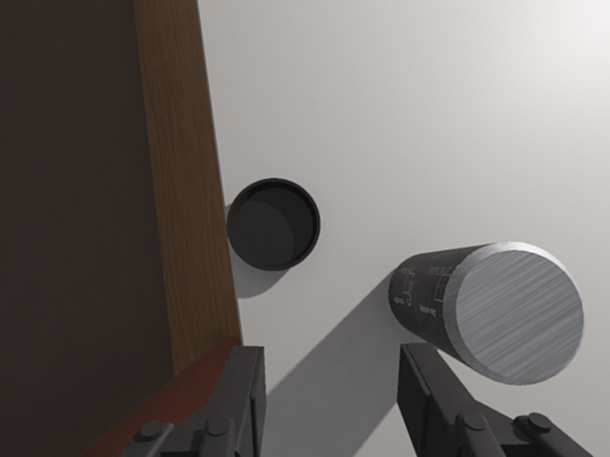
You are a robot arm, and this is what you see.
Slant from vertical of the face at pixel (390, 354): 90 deg
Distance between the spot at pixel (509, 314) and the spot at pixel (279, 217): 17.7 centimeters
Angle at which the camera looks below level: 83 deg
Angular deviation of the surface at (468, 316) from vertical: 90 deg
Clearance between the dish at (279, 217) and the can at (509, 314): 6.5 centimeters
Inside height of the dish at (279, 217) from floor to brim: 1.0 centimeters
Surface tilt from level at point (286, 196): 0 deg
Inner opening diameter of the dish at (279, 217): 6.9 centimeters
